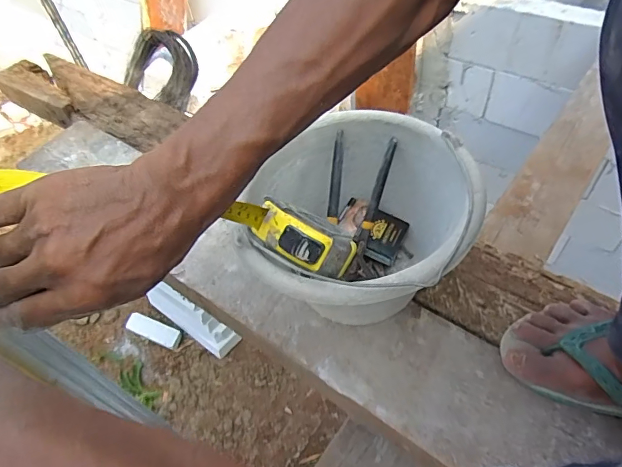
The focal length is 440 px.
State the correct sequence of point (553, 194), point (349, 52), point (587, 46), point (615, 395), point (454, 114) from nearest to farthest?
point (349, 52) < point (615, 395) < point (553, 194) < point (587, 46) < point (454, 114)

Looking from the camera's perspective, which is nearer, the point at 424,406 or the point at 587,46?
the point at 424,406

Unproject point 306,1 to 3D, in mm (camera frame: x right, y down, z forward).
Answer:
(-3, -149, 282)

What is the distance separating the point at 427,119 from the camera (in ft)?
5.891

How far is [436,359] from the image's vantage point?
0.503 m

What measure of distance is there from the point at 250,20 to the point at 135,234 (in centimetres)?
181.3

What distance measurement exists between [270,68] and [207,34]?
1.779 meters

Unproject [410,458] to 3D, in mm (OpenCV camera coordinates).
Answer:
(117, 264, 510)

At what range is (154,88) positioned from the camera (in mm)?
1760

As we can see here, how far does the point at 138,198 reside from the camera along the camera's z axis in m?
0.275

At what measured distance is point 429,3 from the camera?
11.13 inches

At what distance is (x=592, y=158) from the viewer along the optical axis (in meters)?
0.789

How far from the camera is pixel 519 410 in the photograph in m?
0.464

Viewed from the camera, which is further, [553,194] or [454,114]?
[454,114]

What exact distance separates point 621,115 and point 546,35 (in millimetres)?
1288

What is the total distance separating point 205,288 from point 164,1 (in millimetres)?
2027

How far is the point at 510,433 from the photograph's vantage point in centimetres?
45.7

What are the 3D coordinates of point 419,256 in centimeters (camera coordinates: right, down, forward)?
(14.3, 3.0, 57.1)

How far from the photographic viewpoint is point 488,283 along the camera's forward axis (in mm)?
561

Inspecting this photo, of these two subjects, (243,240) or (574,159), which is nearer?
(243,240)

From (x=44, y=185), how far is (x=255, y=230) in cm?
18.6

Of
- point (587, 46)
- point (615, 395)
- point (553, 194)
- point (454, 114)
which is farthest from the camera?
point (454, 114)

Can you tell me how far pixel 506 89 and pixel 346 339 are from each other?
1.322m
